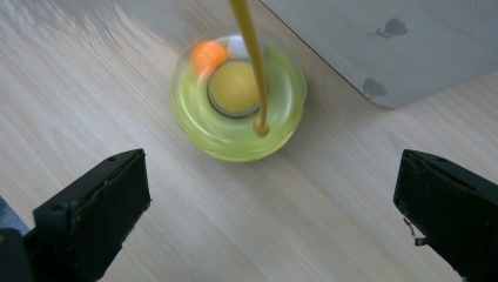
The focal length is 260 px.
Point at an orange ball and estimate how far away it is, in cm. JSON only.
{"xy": [209, 54], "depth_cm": 15.8}
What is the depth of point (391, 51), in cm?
14.9
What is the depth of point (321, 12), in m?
0.169
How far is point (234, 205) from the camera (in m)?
0.201
